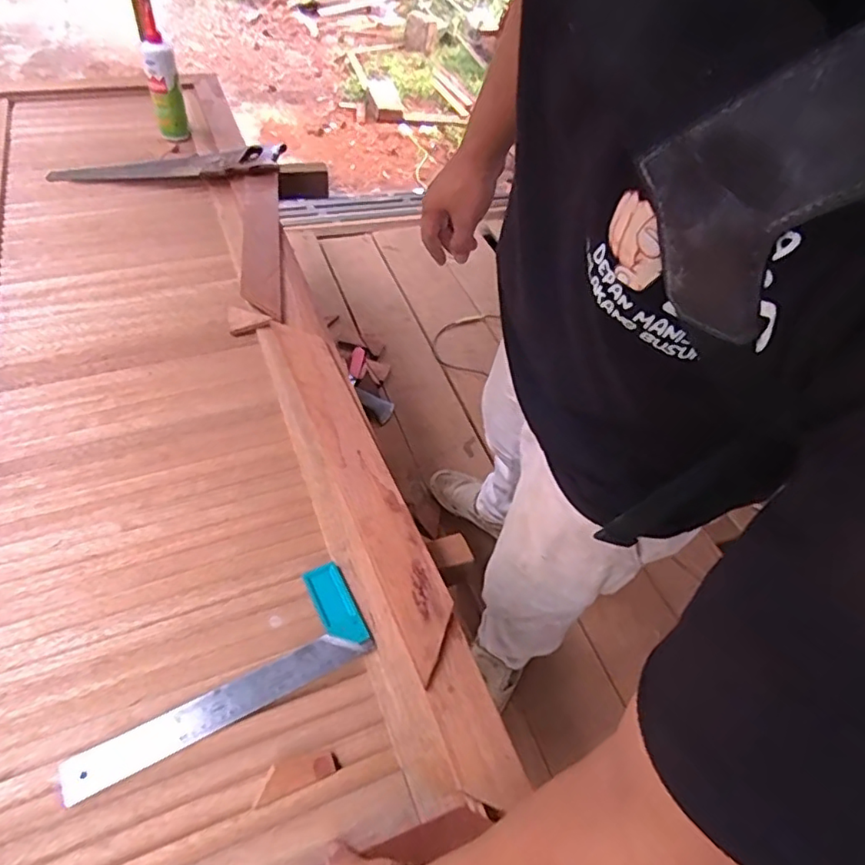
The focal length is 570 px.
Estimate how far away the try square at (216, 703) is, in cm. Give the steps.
Edge pixels: (57, 771), (357, 603)
Physical size: about 35.1 cm
Size in the image = sqrt((357 - 57)^2 + (771 - 603)^2) = 344 px
Distance = focal length * physical size / size in the image = 570 * 35.1 / 344 = 58.2 cm
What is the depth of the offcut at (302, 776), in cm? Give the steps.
Edge pixels: (253, 804), (341, 765)
Physical size: about 9.1 cm
Size in the image = sqrt((341 - 253)^2 + (804 - 765)^2) = 96 px
Distance = focal length * physical size / size in the image = 570 * 9.1 / 96 = 54.0 cm
